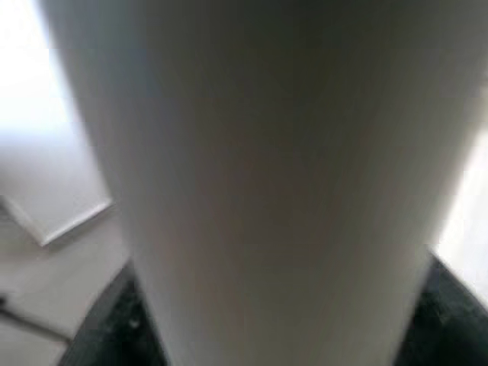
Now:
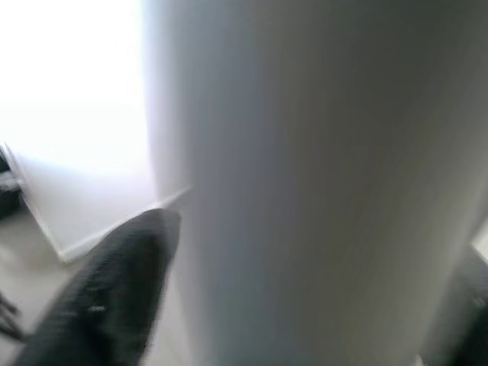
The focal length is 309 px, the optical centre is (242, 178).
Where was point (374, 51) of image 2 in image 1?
out of view
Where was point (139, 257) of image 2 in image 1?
on the gripper
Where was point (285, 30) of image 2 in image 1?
out of view
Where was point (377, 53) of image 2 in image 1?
out of view
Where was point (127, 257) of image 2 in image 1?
on the gripper
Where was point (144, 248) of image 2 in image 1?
on the gripper
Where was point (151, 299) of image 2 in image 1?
on the gripper
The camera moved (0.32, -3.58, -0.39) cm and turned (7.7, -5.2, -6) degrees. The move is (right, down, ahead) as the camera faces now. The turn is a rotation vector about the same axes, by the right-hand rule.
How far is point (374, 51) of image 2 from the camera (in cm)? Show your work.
Same point in image 1: out of view, so can't triangulate
Depth: about 11.4 cm
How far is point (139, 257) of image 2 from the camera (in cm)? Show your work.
Same point in image 1: it moves with the camera, so can't triangulate
Depth: about 7.7 cm
